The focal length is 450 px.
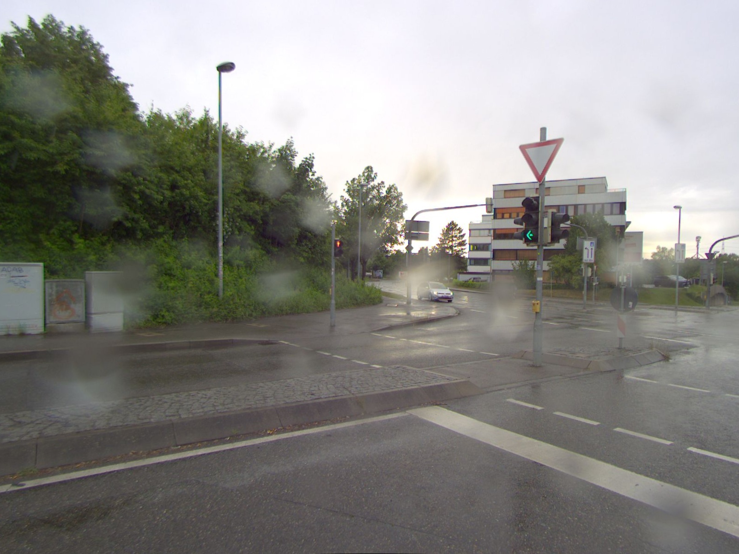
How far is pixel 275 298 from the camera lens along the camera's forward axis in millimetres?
17485

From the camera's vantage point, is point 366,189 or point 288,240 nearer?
point 288,240

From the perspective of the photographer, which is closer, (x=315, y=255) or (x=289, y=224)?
(x=289, y=224)

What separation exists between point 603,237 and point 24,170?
60334 millimetres

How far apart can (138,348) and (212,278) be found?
5.97 meters

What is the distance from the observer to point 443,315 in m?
19.4

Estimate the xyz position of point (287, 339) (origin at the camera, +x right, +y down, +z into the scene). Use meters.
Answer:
(-2.04, 1.49, 11.26)

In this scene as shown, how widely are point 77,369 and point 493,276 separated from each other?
223ft

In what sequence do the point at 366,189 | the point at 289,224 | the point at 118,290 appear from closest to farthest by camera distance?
the point at 118,290, the point at 289,224, the point at 366,189

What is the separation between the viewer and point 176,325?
42.1ft

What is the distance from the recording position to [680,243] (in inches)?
1437

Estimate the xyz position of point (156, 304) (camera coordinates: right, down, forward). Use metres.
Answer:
(-5.99, 0.74, 12.86)

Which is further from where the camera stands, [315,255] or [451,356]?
[315,255]

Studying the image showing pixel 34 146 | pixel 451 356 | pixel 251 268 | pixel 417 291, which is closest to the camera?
pixel 451 356

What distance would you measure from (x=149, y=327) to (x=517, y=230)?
32.3 feet

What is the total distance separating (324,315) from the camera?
53.9 ft

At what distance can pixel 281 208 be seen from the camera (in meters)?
21.8

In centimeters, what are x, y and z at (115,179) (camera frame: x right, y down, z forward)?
(-794, -293, 1433)

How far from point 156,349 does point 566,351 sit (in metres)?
8.20

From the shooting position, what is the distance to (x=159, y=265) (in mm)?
14644

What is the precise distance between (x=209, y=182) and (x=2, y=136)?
7000 millimetres

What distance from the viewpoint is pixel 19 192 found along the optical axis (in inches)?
507

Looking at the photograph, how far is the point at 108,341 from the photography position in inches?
364
